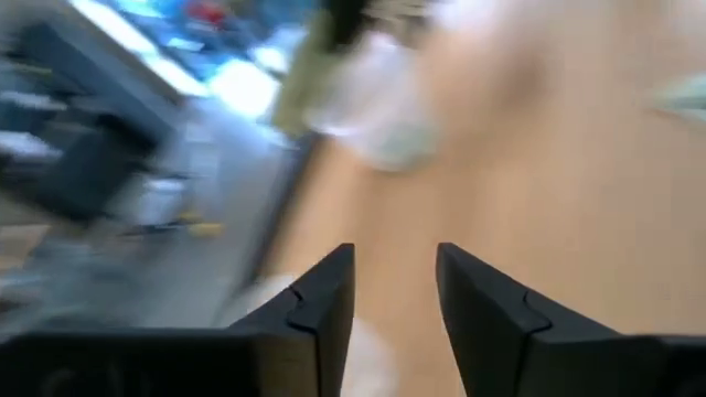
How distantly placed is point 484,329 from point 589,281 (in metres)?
0.183

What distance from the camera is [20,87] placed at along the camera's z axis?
2.567 metres

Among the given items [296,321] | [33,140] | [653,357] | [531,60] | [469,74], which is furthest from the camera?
[33,140]

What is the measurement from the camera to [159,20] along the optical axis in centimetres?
316.5

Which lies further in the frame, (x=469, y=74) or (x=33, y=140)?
(x=33, y=140)

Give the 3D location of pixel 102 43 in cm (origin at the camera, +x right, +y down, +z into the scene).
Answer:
(-226.1, -141.4, 314.0)

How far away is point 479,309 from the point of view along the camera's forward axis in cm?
7.6

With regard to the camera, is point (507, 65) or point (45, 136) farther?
point (45, 136)

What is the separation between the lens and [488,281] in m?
0.078

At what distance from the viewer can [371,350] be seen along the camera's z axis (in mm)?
274

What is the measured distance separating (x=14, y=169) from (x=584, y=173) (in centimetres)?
340.2

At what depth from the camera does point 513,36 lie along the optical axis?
1.261 ft

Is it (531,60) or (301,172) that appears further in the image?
(301,172)

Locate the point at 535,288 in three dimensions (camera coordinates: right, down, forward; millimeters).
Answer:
(117, 56, 230)

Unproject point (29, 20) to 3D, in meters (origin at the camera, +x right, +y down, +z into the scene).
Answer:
(-2.643, -1.471, 2.864)

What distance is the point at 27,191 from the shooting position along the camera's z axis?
2527 millimetres

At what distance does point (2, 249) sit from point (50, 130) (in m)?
0.932

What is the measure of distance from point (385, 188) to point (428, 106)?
0.374ft

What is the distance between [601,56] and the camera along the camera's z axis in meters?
0.300

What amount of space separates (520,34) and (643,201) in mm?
240

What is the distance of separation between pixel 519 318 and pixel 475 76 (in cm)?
37.3

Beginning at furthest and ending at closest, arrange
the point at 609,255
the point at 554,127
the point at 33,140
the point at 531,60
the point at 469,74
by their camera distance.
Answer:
the point at 33,140 > the point at 469,74 > the point at 531,60 > the point at 554,127 > the point at 609,255

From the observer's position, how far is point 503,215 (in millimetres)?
273
